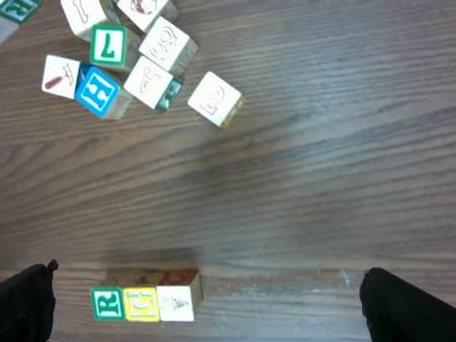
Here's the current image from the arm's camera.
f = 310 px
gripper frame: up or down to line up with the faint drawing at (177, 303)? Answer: For pointing at the faint drawing at (177, 303), the required vertical shift in the gripper frame is down.
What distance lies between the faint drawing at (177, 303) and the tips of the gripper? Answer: The gap from the gripper tips to the faint drawing at (177, 303) is around 6.9 inches.
